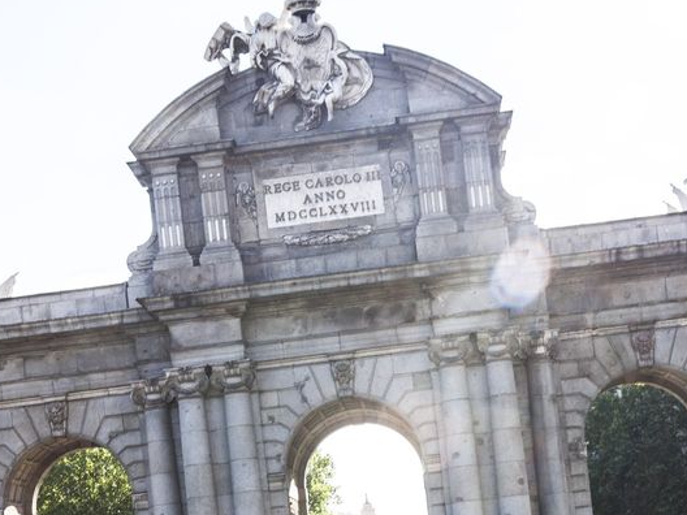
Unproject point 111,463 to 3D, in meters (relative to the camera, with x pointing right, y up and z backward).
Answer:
(-7.58, -6.73, -58.63)

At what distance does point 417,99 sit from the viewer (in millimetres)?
31697

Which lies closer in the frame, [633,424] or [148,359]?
[148,359]

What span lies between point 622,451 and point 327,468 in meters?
20.4

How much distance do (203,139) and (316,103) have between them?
6.91ft

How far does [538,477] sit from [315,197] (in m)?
6.28

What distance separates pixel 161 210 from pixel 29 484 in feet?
20.9

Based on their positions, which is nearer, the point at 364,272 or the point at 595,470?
the point at 364,272

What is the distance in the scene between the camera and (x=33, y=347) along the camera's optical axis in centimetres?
3287

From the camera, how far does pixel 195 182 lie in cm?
3210

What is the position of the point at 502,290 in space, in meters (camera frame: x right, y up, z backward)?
(2.75, -0.57, -31.20)

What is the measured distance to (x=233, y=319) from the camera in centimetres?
3145

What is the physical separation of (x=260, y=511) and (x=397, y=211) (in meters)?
5.77

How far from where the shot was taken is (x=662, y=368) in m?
32.1

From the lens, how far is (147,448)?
3226 centimetres

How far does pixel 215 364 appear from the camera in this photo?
31419mm

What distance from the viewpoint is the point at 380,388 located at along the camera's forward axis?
104 feet

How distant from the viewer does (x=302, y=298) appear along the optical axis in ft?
103

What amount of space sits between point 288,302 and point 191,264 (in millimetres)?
1859

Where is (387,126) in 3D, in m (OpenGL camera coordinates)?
(0.76, 2.29, -31.68)
